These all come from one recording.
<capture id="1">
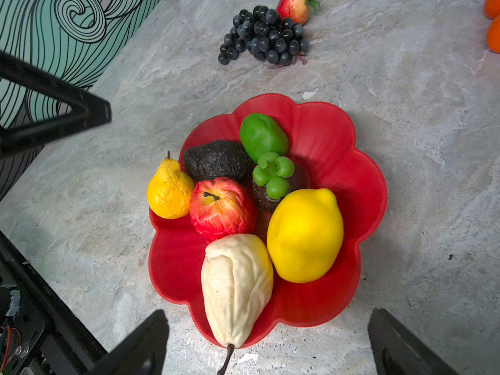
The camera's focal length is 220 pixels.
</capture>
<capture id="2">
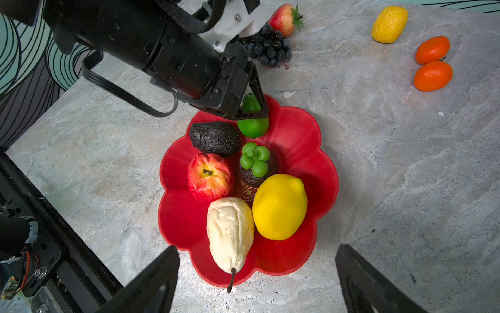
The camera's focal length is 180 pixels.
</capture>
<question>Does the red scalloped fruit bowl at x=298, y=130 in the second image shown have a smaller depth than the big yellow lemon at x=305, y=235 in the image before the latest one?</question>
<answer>No</answer>
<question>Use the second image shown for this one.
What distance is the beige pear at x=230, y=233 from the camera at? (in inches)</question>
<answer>Roughly 7.7 inches</answer>
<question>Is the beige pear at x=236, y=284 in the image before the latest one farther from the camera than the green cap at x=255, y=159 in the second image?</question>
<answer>No</answer>
